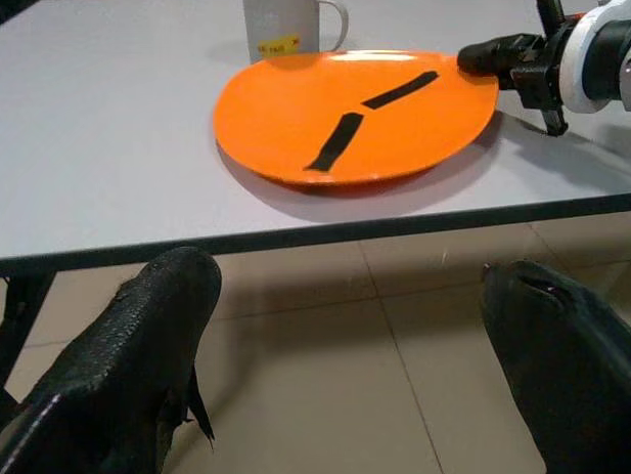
In the real scene, the surface at (x=380, y=190) and the surface at (x=323, y=88) are separated by 15.2 centimetres, point to point.
The distance from the camera to the surface at (x=603, y=190) is 29.3 centimetres.
The distance of the surface at (x=603, y=190) from the surface at (x=435, y=363) is about 65.1 centimetres.
The surface at (x=297, y=214) lies at roughly 28.1 centimetres from the camera.
The camera sees the surface at (x=265, y=80) at a depth of 40.0 centimetres.
The surface at (x=380, y=190) appears at a camera distance of 29.8 centimetres.
